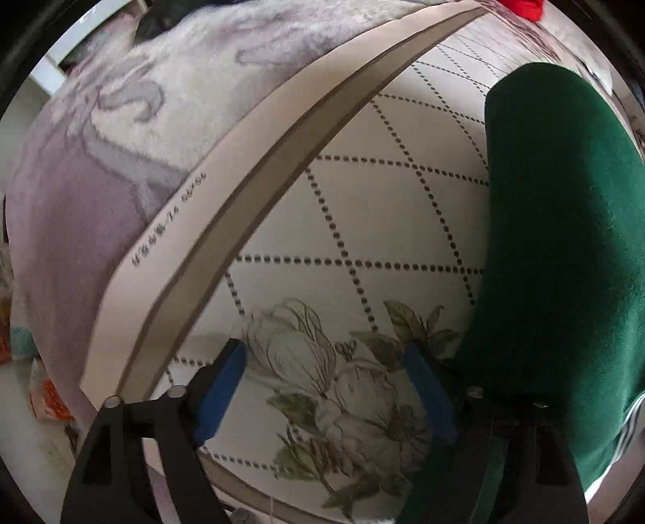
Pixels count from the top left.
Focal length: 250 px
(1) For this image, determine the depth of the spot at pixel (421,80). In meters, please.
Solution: 0.127 meters
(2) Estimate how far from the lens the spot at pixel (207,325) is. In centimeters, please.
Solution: 9.9 centimeters
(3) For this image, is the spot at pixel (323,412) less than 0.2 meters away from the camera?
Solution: yep
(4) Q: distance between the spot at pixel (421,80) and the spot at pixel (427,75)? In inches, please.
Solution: 0.5 inches
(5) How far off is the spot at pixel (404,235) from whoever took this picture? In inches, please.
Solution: 4.4 inches
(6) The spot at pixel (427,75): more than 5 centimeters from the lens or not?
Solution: yep
